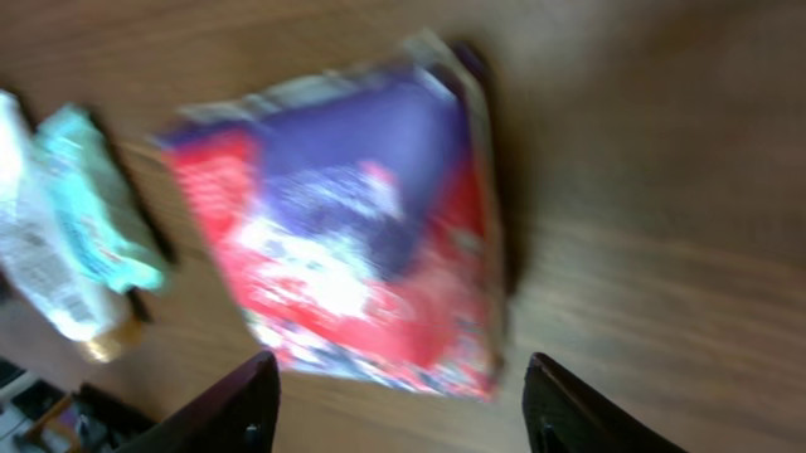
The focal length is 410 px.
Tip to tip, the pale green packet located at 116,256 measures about 14 centimeters.
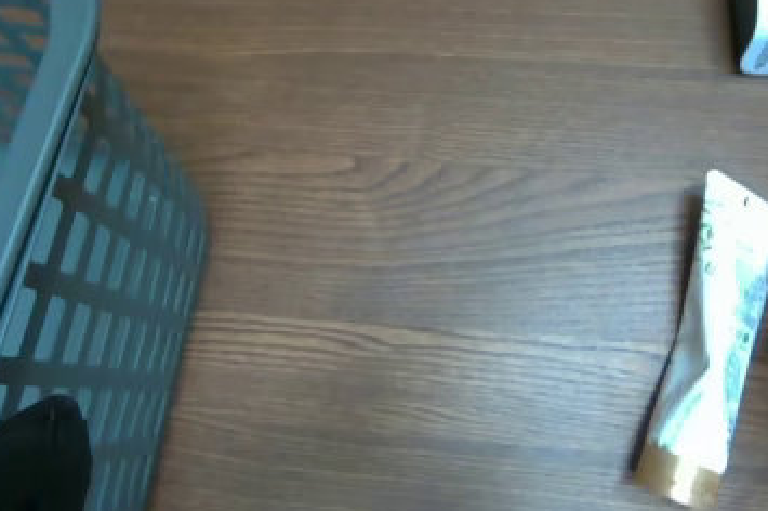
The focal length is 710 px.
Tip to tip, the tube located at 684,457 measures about 21 centimeters.
